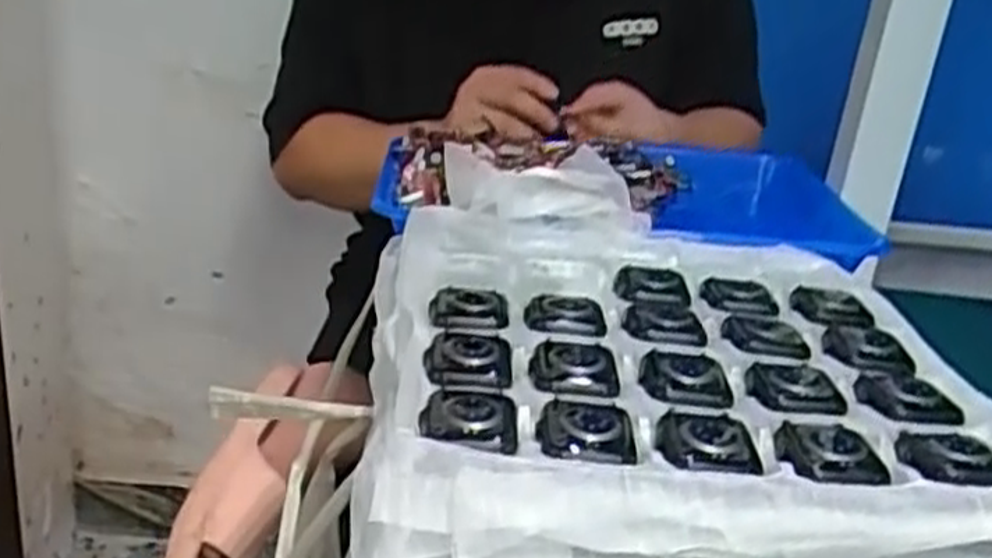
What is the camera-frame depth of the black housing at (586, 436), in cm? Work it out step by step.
Opposite edges: (536, 427), (633, 437)
Actual size parallel to the image plane: about 3.9 cm
Size in pixels = sqrt((633 - 536)^2 + (437 - 427)^2) = 98 px
Focal length: about 1050 px
Depth = focal length * actual size / size in pixels = 1050 * 3.9 / 98 = 41.8 cm
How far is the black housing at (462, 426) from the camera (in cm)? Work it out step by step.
Opposite edges: (419, 416), (517, 433)
Actual size parallel to the image plane: about 4.0 cm
Size in pixels = sqrt((517 - 419)^2 + (433 - 416)^2) = 99 px
Depth = focal length * actual size / size in pixels = 1050 * 4.0 / 99 = 42.4 cm
